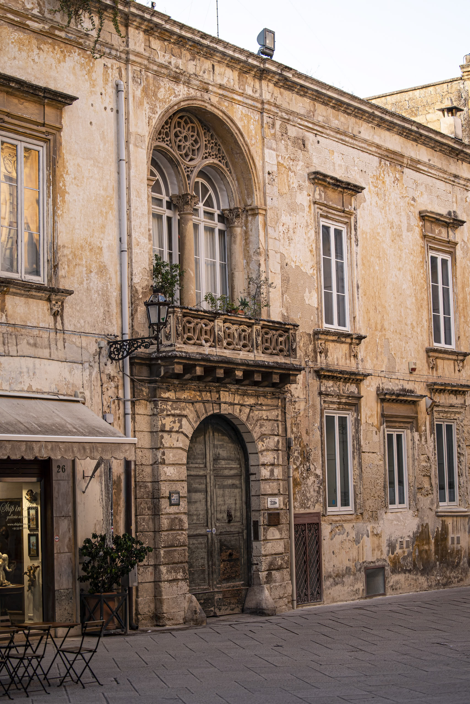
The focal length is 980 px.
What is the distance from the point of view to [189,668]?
10.5 m

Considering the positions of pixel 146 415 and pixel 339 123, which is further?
pixel 339 123

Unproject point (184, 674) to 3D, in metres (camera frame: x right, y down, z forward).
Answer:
(-0.53, 3.36, 10.17)

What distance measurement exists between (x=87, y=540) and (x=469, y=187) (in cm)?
1394

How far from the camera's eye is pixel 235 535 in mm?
15477

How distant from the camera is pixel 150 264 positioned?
14.4 metres

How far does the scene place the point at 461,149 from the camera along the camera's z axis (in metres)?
22.2

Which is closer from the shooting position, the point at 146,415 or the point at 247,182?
the point at 146,415

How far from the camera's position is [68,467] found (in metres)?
12.8

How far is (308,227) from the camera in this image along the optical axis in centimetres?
1758

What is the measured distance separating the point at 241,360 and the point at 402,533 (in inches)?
243

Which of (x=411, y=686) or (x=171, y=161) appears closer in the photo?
(x=411, y=686)

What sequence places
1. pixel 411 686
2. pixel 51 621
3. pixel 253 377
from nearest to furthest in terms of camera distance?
pixel 411 686
pixel 51 621
pixel 253 377

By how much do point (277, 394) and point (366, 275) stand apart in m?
3.93

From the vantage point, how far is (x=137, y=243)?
14203 millimetres

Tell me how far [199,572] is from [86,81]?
7.42 metres

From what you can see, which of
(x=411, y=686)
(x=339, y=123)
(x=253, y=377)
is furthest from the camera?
(x=339, y=123)

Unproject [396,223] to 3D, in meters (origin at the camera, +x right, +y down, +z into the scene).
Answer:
(3.29, -2.62, 19.89)

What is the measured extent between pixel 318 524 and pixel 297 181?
19.9 ft

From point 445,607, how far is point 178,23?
33.9 feet

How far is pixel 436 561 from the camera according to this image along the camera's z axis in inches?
777

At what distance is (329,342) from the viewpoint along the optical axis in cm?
1766

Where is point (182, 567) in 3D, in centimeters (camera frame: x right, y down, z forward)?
(-76, 309, 1399)
